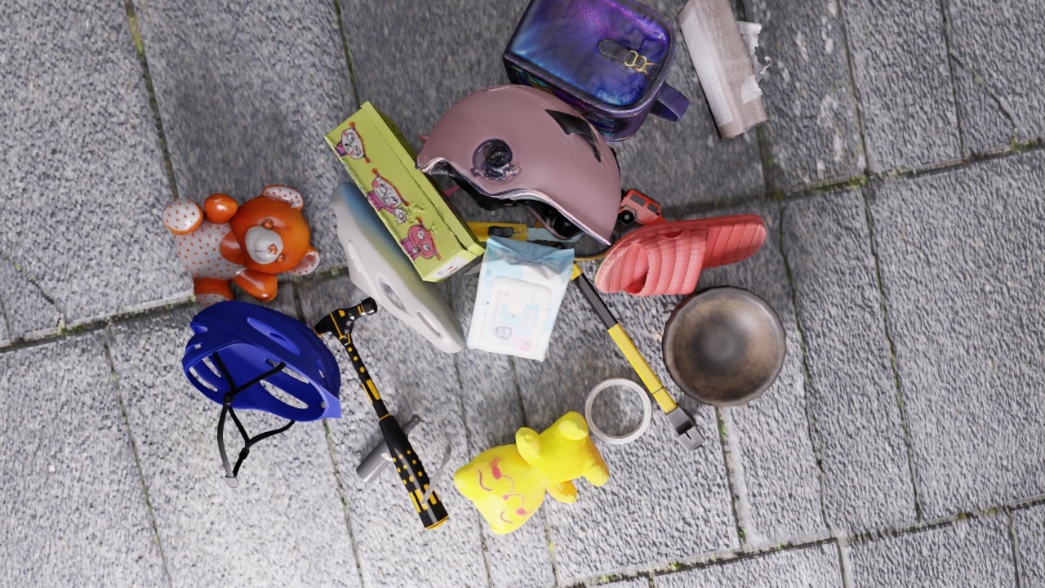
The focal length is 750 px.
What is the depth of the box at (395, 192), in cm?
94.8
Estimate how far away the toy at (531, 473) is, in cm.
101.5
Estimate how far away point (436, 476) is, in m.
0.959
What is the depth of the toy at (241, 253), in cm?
97.5
